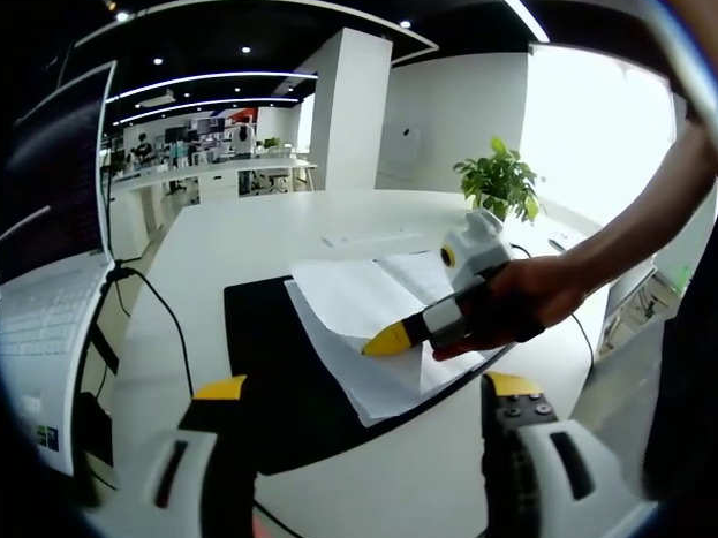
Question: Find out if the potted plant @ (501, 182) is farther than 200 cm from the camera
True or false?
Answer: False.

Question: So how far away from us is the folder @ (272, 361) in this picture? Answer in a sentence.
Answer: The estimated depth of the folder @ (272, 361) from the camera is 27.1 cm.

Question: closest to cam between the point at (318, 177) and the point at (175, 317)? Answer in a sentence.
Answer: Between the point at (318, 177) and the point at (175, 317), the one more in the foreground is the point at (175, 317).

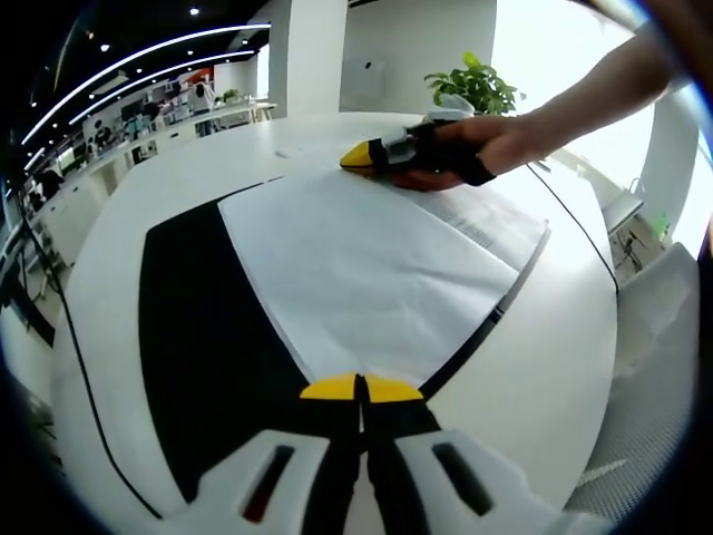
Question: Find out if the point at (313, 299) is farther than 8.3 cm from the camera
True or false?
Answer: True.

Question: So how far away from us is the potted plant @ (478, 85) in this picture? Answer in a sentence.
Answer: The estimated depth of the potted plant @ (478, 85) from the camera is 58.6 cm.

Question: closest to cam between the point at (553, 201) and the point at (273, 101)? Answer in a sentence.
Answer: Between the point at (553, 201) and the point at (273, 101), the one more in the foreground is the point at (553, 201).

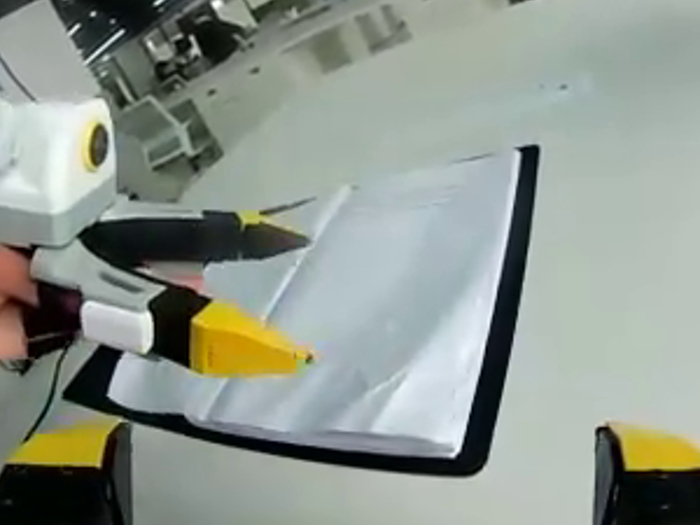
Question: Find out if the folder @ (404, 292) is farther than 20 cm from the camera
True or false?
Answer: True.

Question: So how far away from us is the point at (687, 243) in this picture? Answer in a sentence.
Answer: The estimated depth of the point at (687, 243) from the camera is 25.3 cm.

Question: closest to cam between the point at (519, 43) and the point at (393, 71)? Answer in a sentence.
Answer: Between the point at (519, 43) and the point at (393, 71), the one more in the foreground is the point at (519, 43).

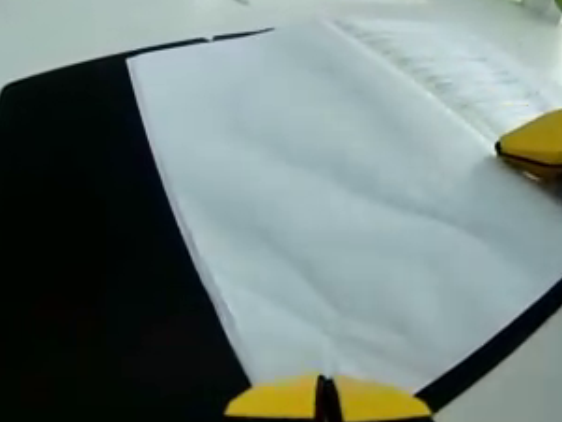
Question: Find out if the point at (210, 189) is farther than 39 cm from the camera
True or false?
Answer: False.

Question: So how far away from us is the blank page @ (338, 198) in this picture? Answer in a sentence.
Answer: The estimated depth of the blank page @ (338, 198) from the camera is 18.5 cm.

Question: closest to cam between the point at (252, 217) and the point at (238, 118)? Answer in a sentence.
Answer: Between the point at (252, 217) and the point at (238, 118), the one more in the foreground is the point at (252, 217).

